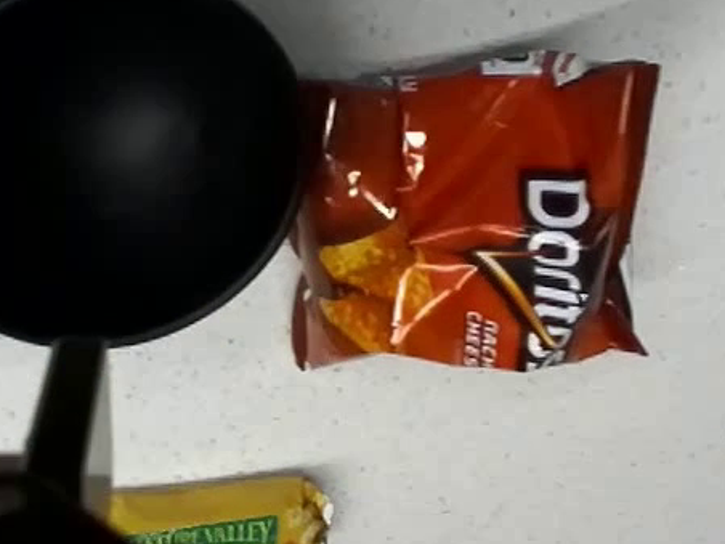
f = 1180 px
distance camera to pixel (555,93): 15.2 inches.
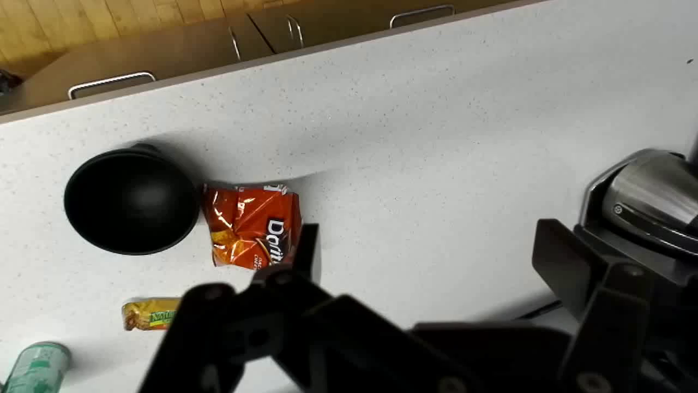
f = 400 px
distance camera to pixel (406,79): 19.4 inches.
